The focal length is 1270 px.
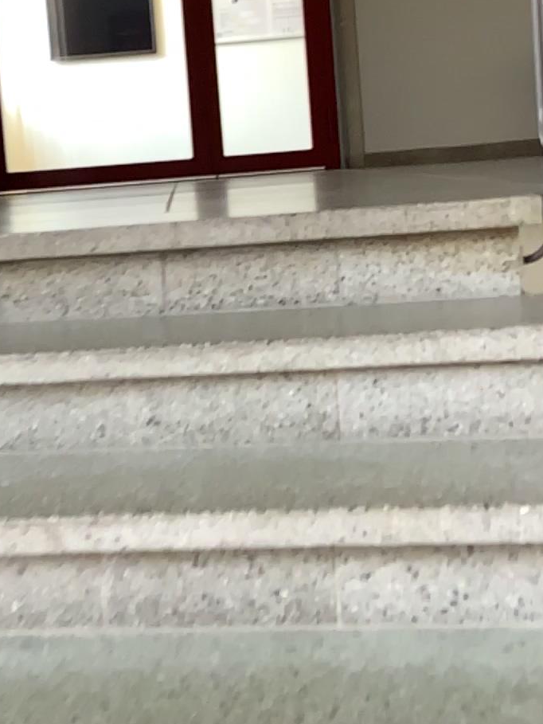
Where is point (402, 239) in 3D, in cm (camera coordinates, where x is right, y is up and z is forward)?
(23, 21, 219)

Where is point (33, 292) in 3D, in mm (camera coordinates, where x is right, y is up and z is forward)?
(-426, 122, 2242)

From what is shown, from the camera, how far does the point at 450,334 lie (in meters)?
1.89

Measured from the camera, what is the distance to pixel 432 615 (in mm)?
1626

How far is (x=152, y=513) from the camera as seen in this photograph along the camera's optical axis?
1.72 meters

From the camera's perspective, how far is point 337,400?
75.6 inches

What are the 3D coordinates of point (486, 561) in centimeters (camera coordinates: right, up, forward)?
(27, -25, 166)

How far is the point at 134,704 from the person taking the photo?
4.83ft

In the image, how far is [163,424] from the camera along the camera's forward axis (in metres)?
1.90

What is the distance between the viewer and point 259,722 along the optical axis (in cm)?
143

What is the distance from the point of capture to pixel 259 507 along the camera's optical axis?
1707mm

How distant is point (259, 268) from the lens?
2208 mm
